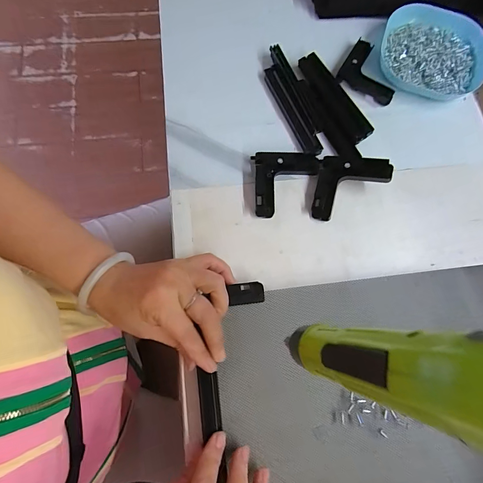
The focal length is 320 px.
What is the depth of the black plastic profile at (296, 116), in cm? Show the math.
Edges: (269, 67), (316, 155)
Real span ≈ 12.2 cm
Apparent span = √((316 - 269)² + (155 - 67)²) = 100 px
Depth = focal length · real span / apparent span = 320 · 12.2 / 100 = 39.0 cm
